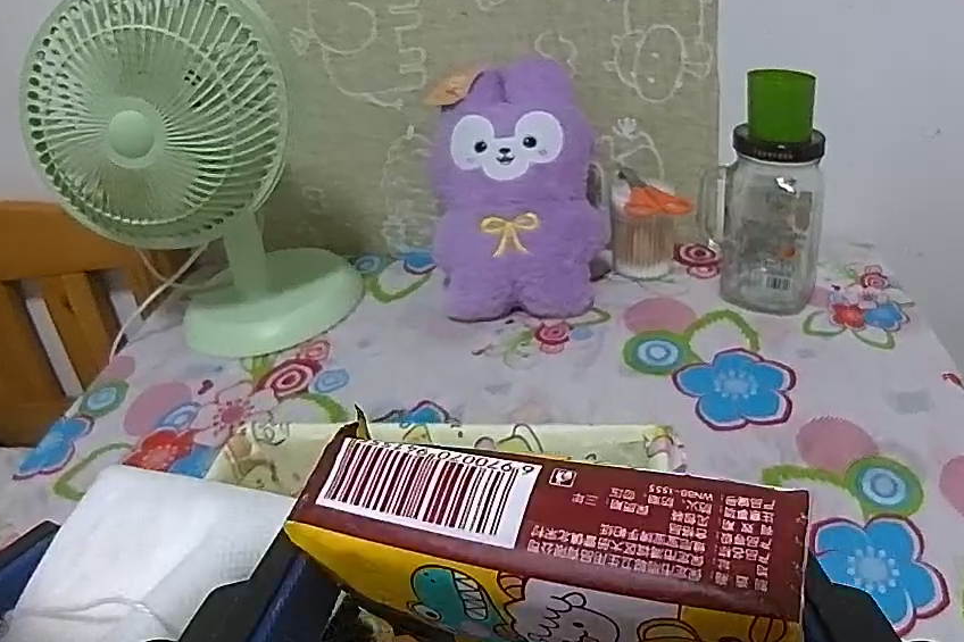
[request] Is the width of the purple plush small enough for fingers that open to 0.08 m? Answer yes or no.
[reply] no
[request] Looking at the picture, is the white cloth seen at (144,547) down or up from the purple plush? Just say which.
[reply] down
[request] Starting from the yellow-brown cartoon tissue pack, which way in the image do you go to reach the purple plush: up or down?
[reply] up
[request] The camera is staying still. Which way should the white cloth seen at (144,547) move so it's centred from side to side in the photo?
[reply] right
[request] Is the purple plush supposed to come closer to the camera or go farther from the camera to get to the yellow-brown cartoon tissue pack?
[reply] closer
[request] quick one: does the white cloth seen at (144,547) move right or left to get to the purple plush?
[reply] right
